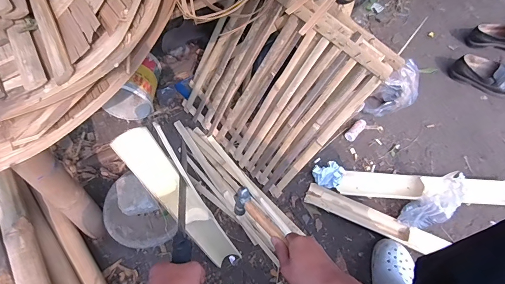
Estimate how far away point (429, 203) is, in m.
0.881
